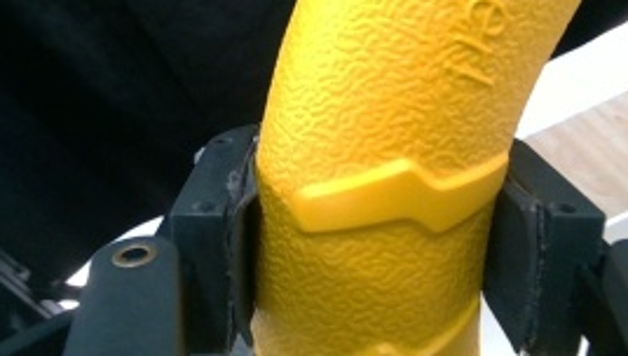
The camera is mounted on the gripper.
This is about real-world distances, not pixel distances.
The distance of pixel <33, 347> from pixel <603, 265> is about 77 mm.
The vector from pixel <200, 17> to pixel <500, 158> has a length of 1109 mm.
The camera is separated from pixel <200, 17> by 1093 mm.
Along the camera's viewing axis, pixel <603, 265> is 73 mm out.
